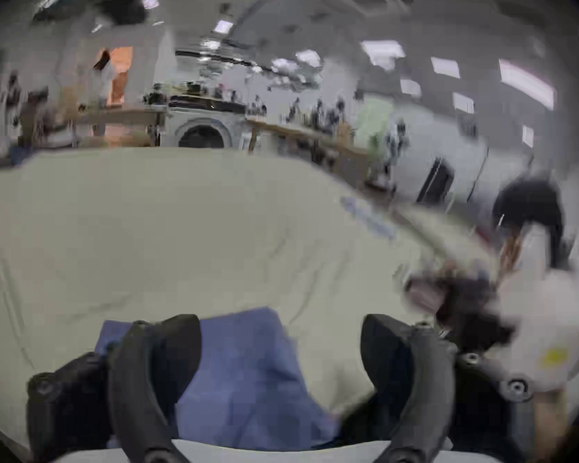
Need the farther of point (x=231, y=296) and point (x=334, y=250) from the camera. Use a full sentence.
Comparing point (x=334, y=250) and point (x=231, y=296), the more distant object is point (x=334, y=250).
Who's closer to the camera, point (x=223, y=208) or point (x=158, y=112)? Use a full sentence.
Of the two, point (x=223, y=208) and point (x=158, y=112), the one nearest the camera is point (x=223, y=208).
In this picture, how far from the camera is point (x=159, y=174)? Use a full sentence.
The camera sees point (x=159, y=174) at a depth of 0.531 metres.
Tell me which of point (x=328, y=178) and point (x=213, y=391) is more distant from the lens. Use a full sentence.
Between point (x=328, y=178) and point (x=213, y=391), the one lying at greater depth is point (x=328, y=178).
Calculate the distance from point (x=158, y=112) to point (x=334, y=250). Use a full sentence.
From point (x=158, y=112) to point (x=334, y=250) it is 1.457 metres.
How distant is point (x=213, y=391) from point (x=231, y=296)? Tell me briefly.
Straight-line distance, point (x=231, y=296) to point (x=213, y=391): 0.143 metres.
